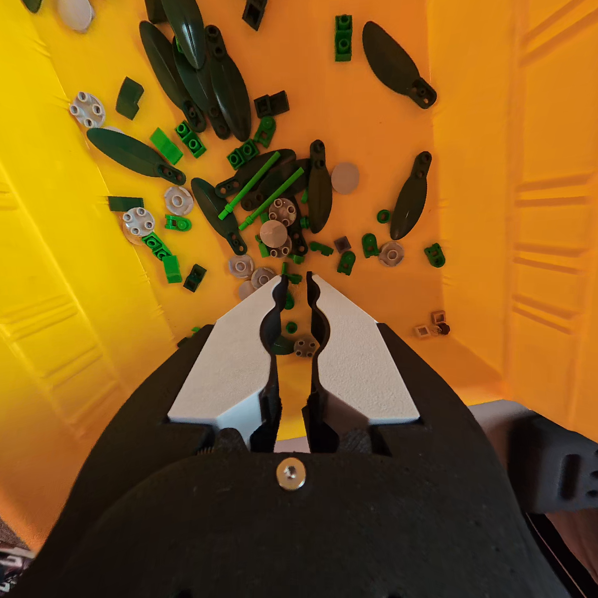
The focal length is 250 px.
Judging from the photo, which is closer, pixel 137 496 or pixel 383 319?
pixel 137 496

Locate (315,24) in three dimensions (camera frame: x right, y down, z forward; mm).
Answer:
(8, -131, 120)

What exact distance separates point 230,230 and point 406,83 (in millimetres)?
117

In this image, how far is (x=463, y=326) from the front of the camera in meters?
0.15

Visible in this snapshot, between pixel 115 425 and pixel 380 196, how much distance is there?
0.15 metres

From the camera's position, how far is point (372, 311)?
0.550ft

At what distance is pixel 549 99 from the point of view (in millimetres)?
81

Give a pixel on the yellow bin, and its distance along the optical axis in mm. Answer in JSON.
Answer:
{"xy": [550, 226], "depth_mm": 90}

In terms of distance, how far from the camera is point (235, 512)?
0.04 metres

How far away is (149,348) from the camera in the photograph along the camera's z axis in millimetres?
151

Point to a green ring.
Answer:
(291, 327)

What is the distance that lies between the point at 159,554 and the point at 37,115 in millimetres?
173

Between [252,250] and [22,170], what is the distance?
102 mm

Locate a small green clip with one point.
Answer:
(292, 277)

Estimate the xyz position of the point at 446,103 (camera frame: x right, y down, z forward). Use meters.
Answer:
(0.071, -0.095, 0.121)

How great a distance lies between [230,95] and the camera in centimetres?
12.3

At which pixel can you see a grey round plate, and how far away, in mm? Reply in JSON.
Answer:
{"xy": [306, 348], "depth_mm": 172}

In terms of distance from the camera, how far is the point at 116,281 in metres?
0.14

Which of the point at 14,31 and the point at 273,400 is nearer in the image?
the point at 273,400

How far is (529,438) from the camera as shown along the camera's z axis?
0.19m

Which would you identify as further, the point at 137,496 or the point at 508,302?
the point at 508,302
